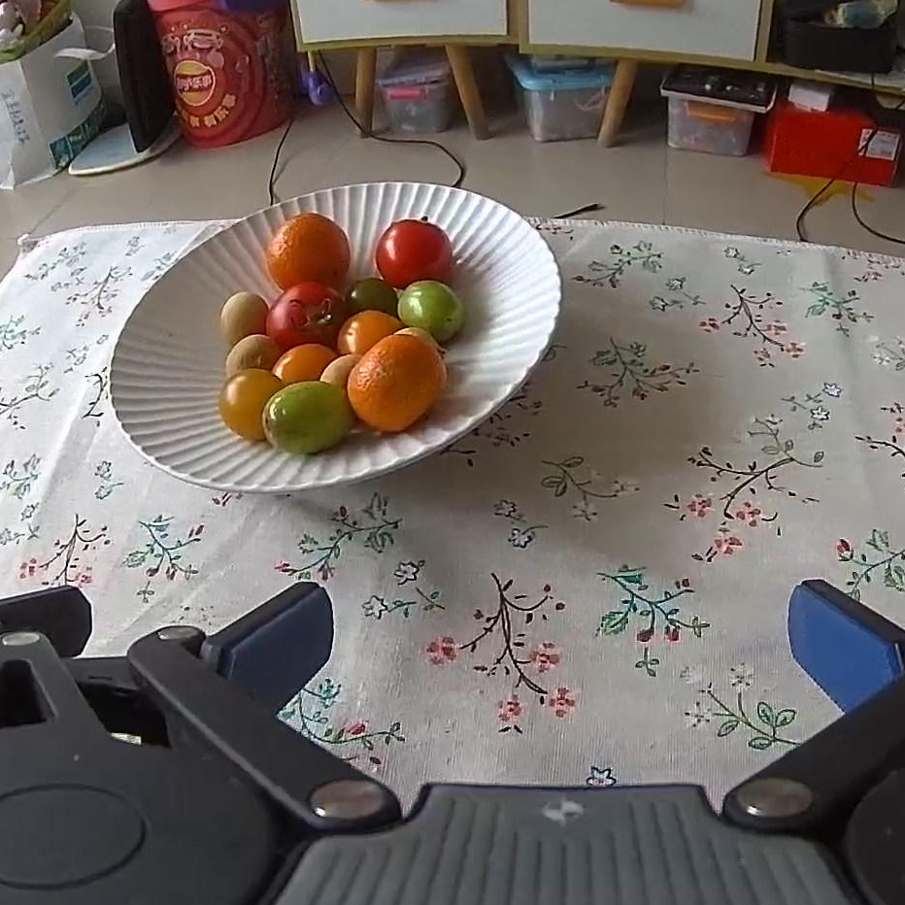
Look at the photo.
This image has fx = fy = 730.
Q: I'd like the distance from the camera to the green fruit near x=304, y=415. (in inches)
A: 9.7
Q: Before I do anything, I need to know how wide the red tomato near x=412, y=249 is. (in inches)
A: 1.4
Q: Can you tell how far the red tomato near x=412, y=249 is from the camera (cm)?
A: 31.5
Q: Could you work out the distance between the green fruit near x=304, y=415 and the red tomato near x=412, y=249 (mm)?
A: 104
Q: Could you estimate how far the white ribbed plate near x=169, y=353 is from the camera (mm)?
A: 299
